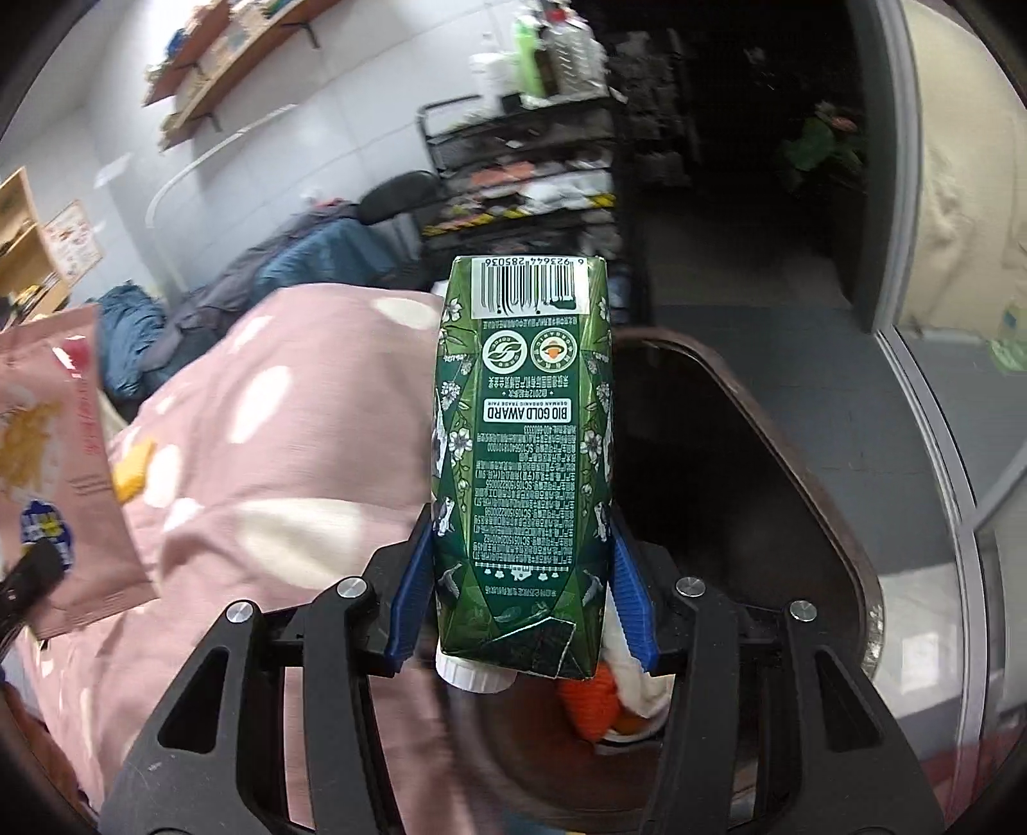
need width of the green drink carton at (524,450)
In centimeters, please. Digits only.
4.8

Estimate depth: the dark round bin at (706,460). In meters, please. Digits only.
0.295

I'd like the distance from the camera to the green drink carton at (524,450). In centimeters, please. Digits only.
9.9

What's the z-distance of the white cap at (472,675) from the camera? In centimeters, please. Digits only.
10.2

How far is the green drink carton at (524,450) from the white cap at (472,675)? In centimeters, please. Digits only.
7.3

